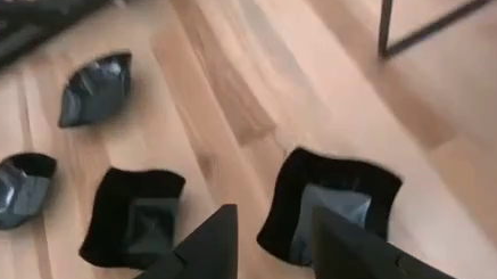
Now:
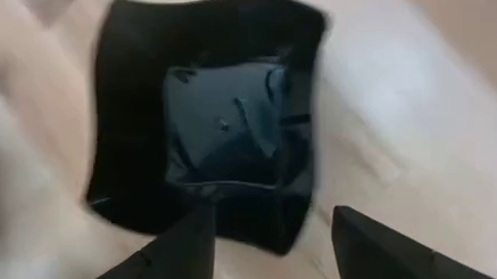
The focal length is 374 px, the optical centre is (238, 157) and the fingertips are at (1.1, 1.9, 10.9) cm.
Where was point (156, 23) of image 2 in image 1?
[313, 163]
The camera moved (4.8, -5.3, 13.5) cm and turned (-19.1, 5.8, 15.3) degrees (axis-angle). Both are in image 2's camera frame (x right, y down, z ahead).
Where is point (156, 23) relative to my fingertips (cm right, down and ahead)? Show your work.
Same point in image 1: (313, 163)
Lens distortion: small
With the camera's turn undone = (313, 163) rotated by (19.1, -5.8, -15.3) degrees = (259, 20)
Disparity in x = 259 − 156 = 103 px
Pixels from centre = 259 − 238 = 21 px
Depth = (focal length × move right − pixels from centre × move ahead) / disparity = (374 × 4.8 − 21 × 13.5) / 103 = (1795.2 − 283.5) / 103 = 1511.7 / 103 = 14.7 cm
Right of the camera = (x − centre x) × depth / focal length = (156 − 238) × 14.7 / 374 = -3.2 cm
Down from the camera = (y − centre y) × depth / focal length = (23 − 157) × 14.7 / 374 = -5.3 cm
Offset = (right, down, depth) − fingertips = (-3.2, -5.3, 14.7) − (1.1, 1.9, 10.9) = (-4.3, -7.2, 3.8) cm
Would the fingertips close on that exact spot? no
